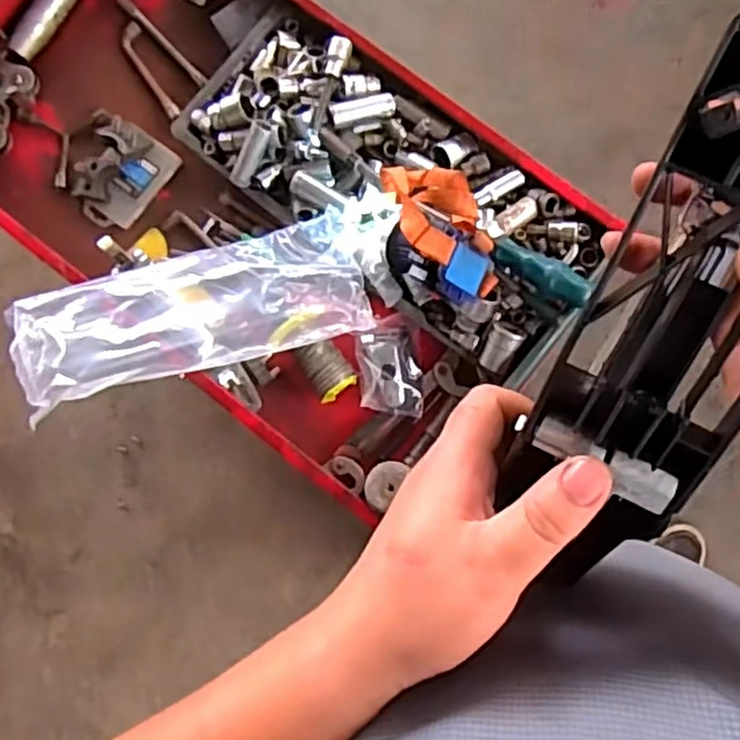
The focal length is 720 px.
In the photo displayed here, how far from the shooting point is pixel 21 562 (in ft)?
4.678

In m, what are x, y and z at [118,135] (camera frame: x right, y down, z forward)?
(-0.248, -0.234, 0.736)

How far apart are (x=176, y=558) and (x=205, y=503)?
0.119 m

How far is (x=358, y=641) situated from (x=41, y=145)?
2.282ft

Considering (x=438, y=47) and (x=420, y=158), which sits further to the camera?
(x=438, y=47)

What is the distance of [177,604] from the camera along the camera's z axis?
4.695 ft

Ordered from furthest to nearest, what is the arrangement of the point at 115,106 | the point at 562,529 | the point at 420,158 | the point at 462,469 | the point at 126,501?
1. the point at 126,501
2. the point at 115,106
3. the point at 420,158
4. the point at 462,469
5. the point at 562,529

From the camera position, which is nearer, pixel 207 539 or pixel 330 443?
pixel 330 443

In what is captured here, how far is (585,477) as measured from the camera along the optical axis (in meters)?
0.264

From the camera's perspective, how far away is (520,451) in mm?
284

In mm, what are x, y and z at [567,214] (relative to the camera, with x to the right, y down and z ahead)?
(188, -147, 674)

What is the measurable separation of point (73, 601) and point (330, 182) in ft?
3.522

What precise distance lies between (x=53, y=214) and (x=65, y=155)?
2.66 inches

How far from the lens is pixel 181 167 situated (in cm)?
75.8

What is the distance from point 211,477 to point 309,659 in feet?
3.872

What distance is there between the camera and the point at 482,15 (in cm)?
149.3

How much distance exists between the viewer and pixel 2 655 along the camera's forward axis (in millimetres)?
1405

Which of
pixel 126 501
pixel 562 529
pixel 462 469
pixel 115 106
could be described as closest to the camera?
pixel 562 529

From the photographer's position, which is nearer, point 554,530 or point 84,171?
point 554,530

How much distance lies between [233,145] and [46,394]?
0.291 m

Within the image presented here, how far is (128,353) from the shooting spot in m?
0.623

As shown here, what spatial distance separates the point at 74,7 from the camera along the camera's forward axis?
78.7cm

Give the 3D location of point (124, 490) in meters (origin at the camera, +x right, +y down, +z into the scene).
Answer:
(-0.473, 0.234, 1.436)
